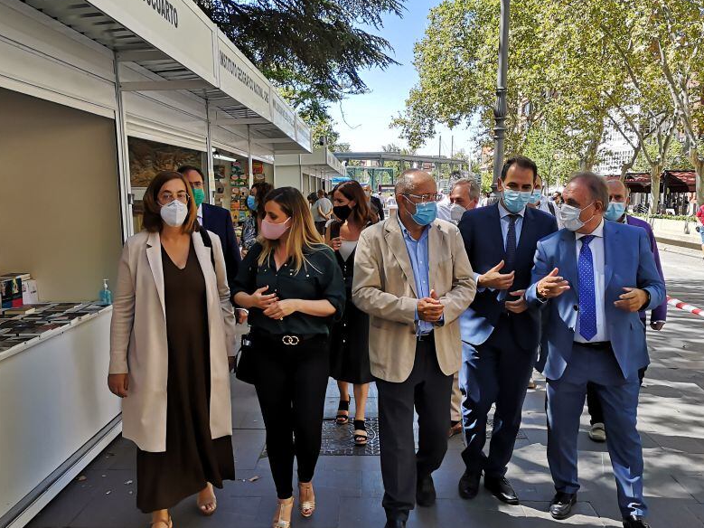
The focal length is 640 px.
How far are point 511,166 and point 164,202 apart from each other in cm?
205

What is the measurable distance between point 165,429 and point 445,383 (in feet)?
4.93

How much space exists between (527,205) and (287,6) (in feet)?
33.8

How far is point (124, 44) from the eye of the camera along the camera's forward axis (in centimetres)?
450

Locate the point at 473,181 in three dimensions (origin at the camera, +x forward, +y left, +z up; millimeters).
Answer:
(6441, -1183, 807)

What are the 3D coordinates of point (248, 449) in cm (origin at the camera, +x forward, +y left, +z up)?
(467, 77, -138)

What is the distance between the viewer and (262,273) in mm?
3416

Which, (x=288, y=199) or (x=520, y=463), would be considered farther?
(x=520, y=463)

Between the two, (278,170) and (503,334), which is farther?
(278,170)

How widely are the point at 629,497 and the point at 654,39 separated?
1789 cm

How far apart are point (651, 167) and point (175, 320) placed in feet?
88.0

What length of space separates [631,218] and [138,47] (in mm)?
3902

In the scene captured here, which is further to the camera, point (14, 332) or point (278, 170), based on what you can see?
point (278, 170)

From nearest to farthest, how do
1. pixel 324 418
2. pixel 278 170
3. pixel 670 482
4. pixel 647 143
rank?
pixel 670 482, pixel 324 418, pixel 278 170, pixel 647 143

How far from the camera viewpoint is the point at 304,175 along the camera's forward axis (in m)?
23.2

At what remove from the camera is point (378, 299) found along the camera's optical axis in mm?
3234

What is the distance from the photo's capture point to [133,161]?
5.69 m

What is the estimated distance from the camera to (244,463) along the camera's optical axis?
4422 mm

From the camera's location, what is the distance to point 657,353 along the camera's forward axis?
7848 mm

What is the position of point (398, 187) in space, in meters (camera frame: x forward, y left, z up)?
(3.45, -0.24, 0.40)

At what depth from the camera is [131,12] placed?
139 inches

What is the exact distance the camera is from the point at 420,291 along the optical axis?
3393mm

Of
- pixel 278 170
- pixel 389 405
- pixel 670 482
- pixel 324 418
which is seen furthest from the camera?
pixel 278 170
